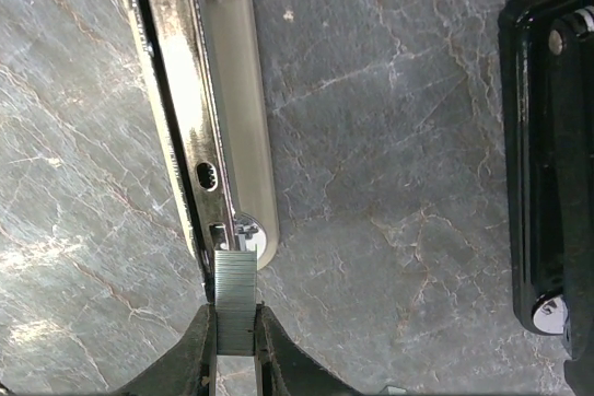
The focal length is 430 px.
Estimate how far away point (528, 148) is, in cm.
13.4
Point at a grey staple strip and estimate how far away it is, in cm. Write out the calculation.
Position in the image: (235, 266)
Endpoints: (216, 303), (255, 303)
Span in the image = 255 − 216 = 39 px
Physical span ≈ 1.2 cm
Distance from the camera = focal length × physical span / span in the image = 430 × 1.2 / 39 = 13.2 cm
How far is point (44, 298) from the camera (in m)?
0.210
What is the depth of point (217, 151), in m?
0.118
